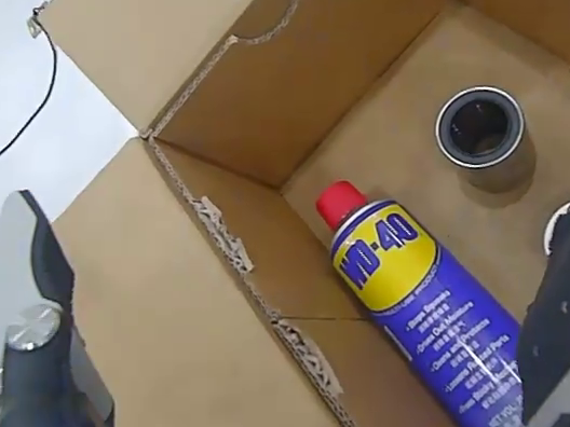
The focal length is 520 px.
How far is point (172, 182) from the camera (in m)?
0.303
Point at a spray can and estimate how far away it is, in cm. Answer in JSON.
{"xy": [455, 335], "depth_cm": 28.8}
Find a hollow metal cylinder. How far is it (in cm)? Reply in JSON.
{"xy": [474, 122], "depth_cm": 32.7}
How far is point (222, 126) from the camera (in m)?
0.363
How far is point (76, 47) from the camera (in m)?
0.348
